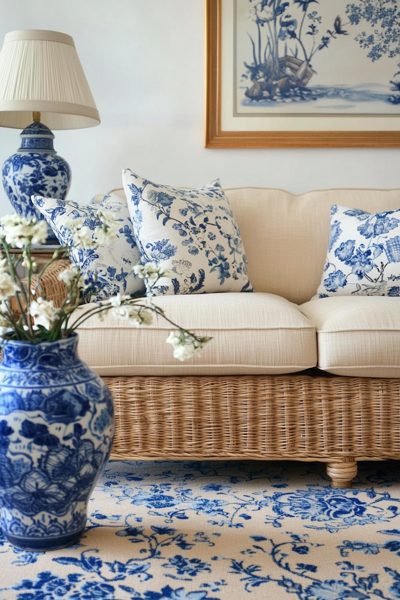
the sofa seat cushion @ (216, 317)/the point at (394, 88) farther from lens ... The point at (394, 88)
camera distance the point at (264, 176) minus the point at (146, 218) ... 2.2 feet
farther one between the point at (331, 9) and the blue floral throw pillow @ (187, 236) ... The point at (331, 9)
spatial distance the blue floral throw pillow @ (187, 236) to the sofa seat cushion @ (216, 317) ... 1.2 feet
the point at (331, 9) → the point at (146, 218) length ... 3.7 feet
